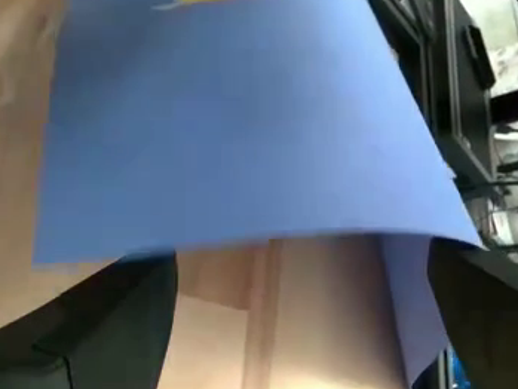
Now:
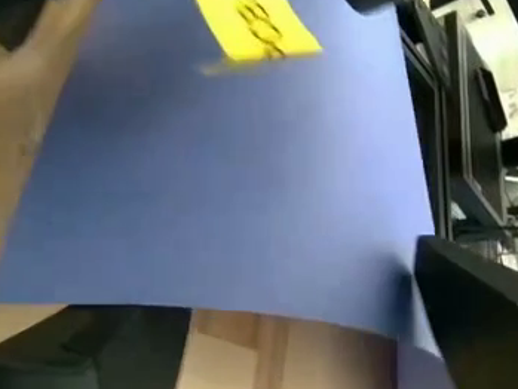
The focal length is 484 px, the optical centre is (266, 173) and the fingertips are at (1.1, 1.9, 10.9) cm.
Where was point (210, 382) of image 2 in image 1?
[200, 347]
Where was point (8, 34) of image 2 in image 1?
out of view
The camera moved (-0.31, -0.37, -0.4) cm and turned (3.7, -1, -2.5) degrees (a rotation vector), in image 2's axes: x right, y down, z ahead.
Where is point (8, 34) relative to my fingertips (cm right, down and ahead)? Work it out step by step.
Same point in image 1: out of view, so can't triangulate
Depth by eye ~ 13.9 cm
Right of the camera = (x - centre x) * depth / focal length = (8 - 266) * 13.9 / 484 = -7.4 cm
Down from the camera = (y - centre y) * depth / focal length = (34 - 173) * 13.9 / 484 = -4.0 cm
Offset = (right, down, depth) - fingertips = (-7.4, -4.0, 13.9) - (1.1, 1.9, 10.9) = (-8.5, -5.9, 3.0) cm
Between the fingers? no
